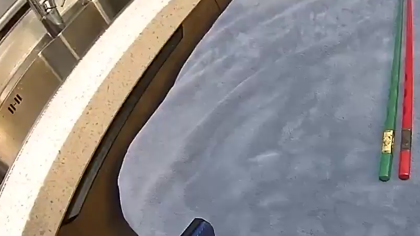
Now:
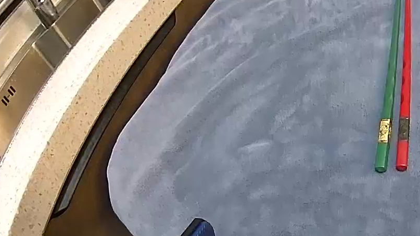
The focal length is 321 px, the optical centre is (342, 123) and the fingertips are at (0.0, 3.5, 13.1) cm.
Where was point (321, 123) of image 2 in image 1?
[327, 134]
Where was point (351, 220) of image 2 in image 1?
[356, 226]
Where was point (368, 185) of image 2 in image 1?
[373, 193]
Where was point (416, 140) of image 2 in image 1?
[417, 149]
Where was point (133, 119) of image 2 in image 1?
[143, 130]
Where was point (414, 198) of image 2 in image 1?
[416, 205]
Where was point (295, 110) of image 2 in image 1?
[303, 122]
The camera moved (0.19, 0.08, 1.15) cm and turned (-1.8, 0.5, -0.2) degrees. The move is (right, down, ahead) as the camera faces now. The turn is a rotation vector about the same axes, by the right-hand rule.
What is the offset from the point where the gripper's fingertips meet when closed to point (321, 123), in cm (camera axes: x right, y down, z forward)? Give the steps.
Match in image 1: (327, 134)
Lens distortion: small
Without the rotation = (327, 134) rotated by (1.8, -0.5, 0.2) degrees = (324, 124)
Disparity in x = 324 − 321 = 3 px, too small to triangulate
Estimated depth ≈ 23.9 cm
Right of the camera = (x − centre x) × depth / focal length = (321 − 342) × 23.9 / 321 = -1.6 cm
Down from the camera = (y − centre y) × depth / focal length = (123 − 123) × 23.9 / 321 = 0.0 cm
From the fingertips = (right, down, depth) − fingertips = (-1.6, 0.0, 23.9) − (0.0, 3.5, 13.1) = (-1.6, -3.5, 10.8) cm
Is that point where the fingertips would close? no
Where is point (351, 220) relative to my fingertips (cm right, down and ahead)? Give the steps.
Match in image 1: (356, 226)
Lens distortion: small
Without the rotation = (356, 226) rotated by (1.8, -0.5, 0.2) degrees = (353, 215)
Disparity in y = 215 − 220 = -5 px, too small to triangulate
Estimated depth ≈ 19.3 cm
Right of the camera ≈ 0.5 cm
Down from the camera ≈ 6.0 cm
From the fingertips = (right, down, depth) − fingertips = (0.5, 6.0, 19.3) − (0.0, 3.5, 13.1) = (0.5, 2.5, 6.2) cm
Is that point where the fingertips would close? no
